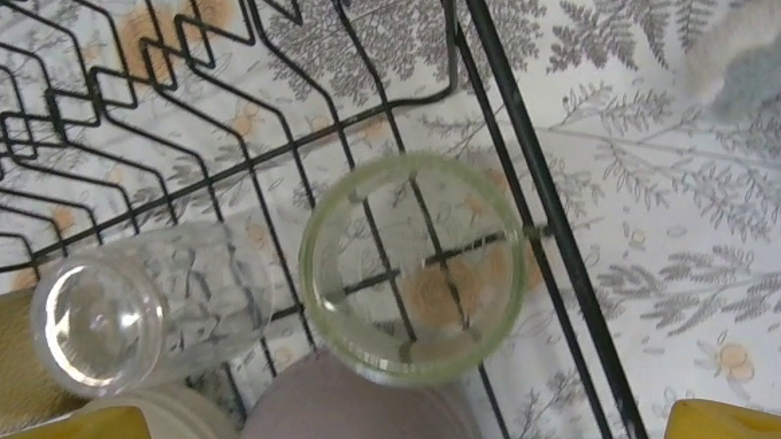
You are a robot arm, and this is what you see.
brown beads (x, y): no brown beads visible
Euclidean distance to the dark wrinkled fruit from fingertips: not in this picture
